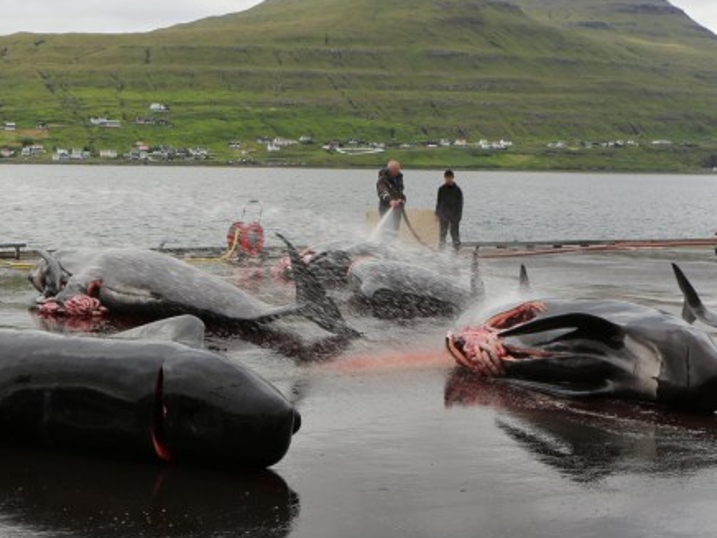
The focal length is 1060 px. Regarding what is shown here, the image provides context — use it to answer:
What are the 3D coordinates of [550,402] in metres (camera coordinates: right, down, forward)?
(1.98, 1.38, 11.25)

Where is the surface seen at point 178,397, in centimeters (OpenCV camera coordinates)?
(-137, 98, 808)

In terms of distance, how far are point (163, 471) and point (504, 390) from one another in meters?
4.76

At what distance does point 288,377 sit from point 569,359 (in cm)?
312

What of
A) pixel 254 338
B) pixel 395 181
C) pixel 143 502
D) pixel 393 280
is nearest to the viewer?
pixel 143 502

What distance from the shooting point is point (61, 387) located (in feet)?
28.2

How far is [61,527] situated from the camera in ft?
22.6

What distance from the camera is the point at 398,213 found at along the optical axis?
28.3m

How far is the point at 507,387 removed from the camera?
39.0 ft

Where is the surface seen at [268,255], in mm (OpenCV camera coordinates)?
(-2469, -361, 29123)

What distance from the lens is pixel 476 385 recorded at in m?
12.0

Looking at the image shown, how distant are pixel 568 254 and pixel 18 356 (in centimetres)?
2575

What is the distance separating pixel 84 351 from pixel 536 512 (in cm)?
382

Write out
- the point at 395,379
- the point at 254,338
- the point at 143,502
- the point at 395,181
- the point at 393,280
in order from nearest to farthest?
the point at 143,502, the point at 395,379, the point at 254,338, the point at 393,280, the point at 395,181

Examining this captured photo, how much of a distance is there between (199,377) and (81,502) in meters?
1.28

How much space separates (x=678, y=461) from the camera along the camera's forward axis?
899 centimetres

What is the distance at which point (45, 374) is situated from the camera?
28.5 feet

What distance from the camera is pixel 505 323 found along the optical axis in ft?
43.4

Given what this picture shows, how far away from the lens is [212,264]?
26.4m

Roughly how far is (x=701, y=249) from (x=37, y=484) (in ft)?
107

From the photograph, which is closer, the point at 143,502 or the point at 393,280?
the point at 143,502

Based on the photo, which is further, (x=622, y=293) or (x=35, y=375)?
(x=622, y=293)

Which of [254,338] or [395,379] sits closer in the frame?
[395,379]
